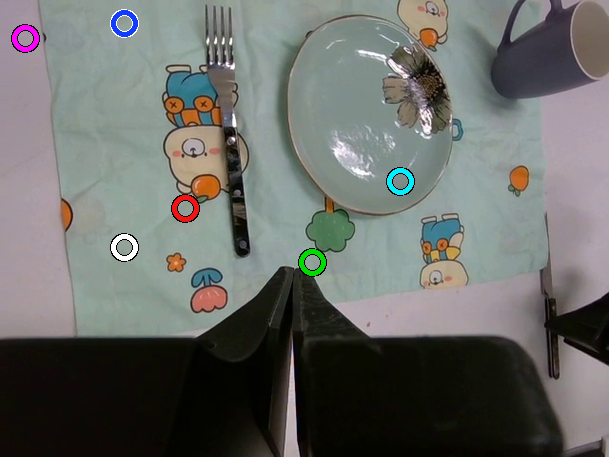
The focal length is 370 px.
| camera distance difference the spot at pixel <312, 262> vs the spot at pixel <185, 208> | 1.9 inches. |
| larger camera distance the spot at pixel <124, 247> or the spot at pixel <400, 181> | The spot at pixel <400, 181>. |
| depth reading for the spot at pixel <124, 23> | 11.6 inches. |
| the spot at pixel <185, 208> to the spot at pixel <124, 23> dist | 6.1 inches. |
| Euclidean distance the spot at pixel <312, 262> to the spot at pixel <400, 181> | 5.1 inches. |
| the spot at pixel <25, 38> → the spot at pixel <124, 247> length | 6.6 inches. |
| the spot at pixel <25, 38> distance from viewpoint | 10.7 inches. |
